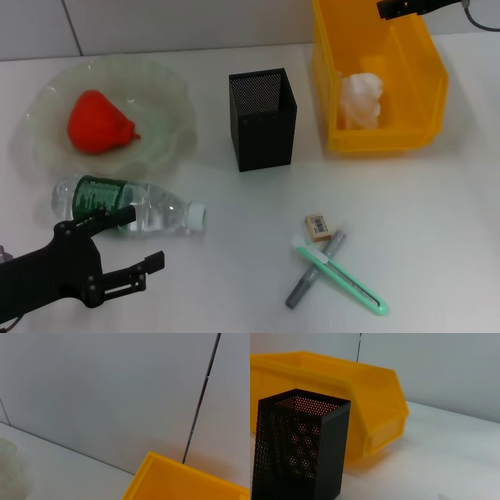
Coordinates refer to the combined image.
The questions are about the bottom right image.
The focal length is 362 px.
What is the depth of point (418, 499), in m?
0.43
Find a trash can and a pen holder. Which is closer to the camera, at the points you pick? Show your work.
Trash can: at (326, 389), depth ~ 46.6 cm
Pen holder: at (300, 455), depth ~ 34.4 cm
Compare the depths: 34.4 < 46.6
Closer to the camera: pen holder
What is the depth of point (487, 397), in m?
0.83
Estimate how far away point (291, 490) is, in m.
0.35
